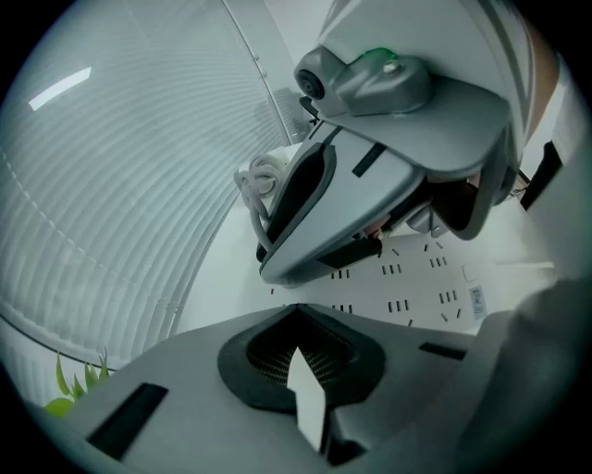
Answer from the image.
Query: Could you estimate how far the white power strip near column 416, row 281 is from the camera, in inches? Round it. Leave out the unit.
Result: 4
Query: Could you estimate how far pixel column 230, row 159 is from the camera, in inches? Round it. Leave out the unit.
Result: 15
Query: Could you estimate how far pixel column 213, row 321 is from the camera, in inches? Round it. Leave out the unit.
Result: 6
